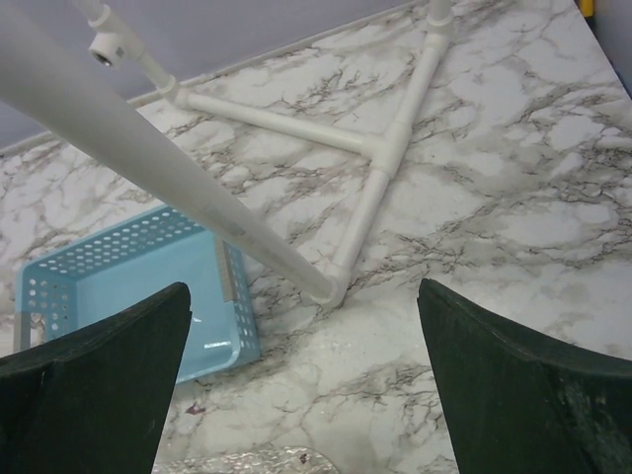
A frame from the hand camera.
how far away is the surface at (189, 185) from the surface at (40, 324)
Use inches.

Around 20.3 in.

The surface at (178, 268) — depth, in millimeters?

It's roughly 537 mm from the lens.

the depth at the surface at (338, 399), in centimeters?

Around 42.9 cm.

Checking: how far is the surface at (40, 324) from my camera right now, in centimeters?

Approximately 54.5 cm.

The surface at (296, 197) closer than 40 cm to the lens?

no

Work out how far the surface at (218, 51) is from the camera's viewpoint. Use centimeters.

60.7 cm or so.

